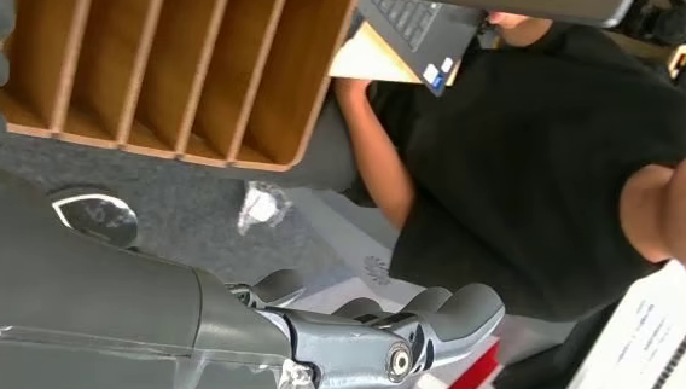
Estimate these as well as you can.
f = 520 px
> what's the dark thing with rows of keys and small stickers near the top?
a laptop
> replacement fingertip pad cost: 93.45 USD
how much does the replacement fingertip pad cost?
The replacement fingertip pad costs 93.45 USD.
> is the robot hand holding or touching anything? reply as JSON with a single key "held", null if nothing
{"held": null}
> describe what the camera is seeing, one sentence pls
A grey robot hand reaches across the bottom of the view, with a divided brown organizer at the top left and a person in a black T-shirt by a laptop on the right.
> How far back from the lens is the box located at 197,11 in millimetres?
228mm
